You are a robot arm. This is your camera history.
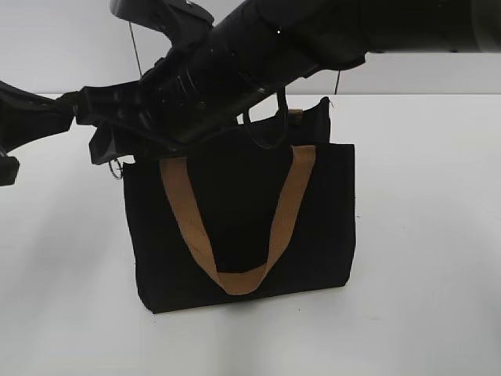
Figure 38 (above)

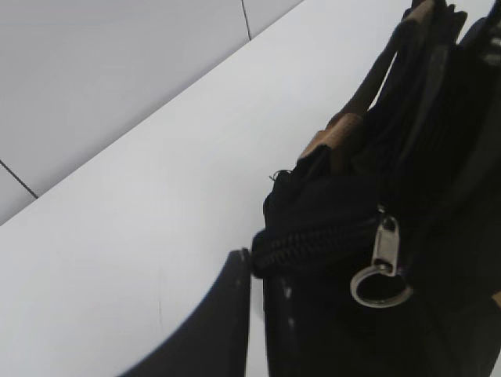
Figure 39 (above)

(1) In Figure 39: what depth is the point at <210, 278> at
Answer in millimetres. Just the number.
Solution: 349
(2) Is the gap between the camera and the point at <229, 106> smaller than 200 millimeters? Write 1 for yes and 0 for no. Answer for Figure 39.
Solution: 0
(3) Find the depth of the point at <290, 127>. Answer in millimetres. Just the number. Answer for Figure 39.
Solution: 452
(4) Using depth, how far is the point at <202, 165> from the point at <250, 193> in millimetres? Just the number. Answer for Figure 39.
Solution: 74
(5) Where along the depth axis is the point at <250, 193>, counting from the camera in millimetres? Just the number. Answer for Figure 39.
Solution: 405
